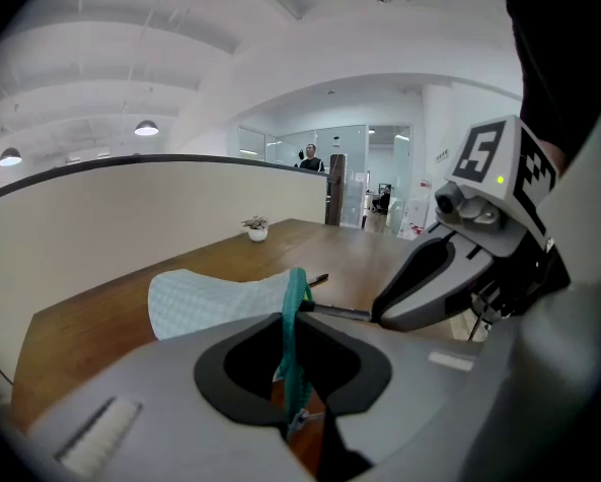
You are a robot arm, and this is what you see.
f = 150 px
Between the point at <213, 119> and the point at <336, 127>, which is nearer the lens?

The point at <213, 119>

Between the point at <415, 218> and the point at <316, 296>, which is nearer the lens?

The point at <316, 296>

Between the point at <321, 217> and the point at <407, 317>, which is nearer the lens?

The point at <407, 317>

Work out how far the point at <226, 129> is from the camera's viewpoint. (Unit: m)

2.66 m

Distance between the point at <415, 218> and the point at <407, 317> please
(Unit: m)

2.72 m

